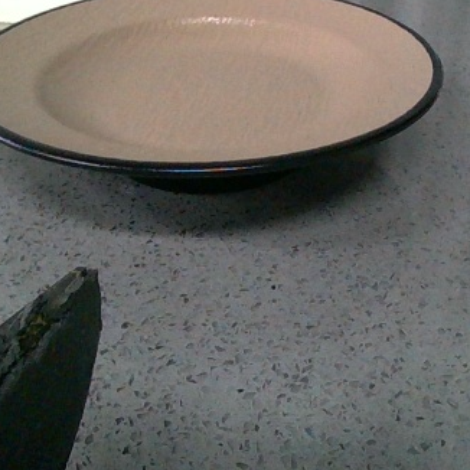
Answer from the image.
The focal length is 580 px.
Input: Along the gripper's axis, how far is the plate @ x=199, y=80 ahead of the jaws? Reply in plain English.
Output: Close to 0.223 m.
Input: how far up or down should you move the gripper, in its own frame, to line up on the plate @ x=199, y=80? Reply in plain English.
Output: Move the gripper 0.054 m down.
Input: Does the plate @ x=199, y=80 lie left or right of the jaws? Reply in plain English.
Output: The plate @ x=199, y=80? left.
